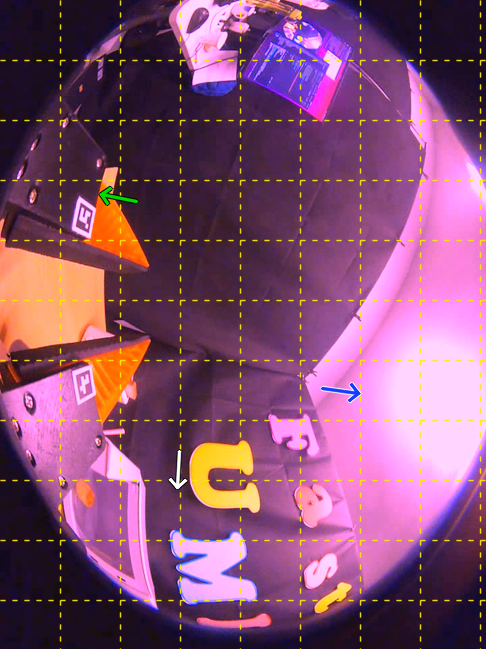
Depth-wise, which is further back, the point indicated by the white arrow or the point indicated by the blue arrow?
the point indicated by the blue arrow
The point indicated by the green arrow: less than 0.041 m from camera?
no
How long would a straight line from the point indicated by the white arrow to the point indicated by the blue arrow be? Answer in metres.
about 2.21 m
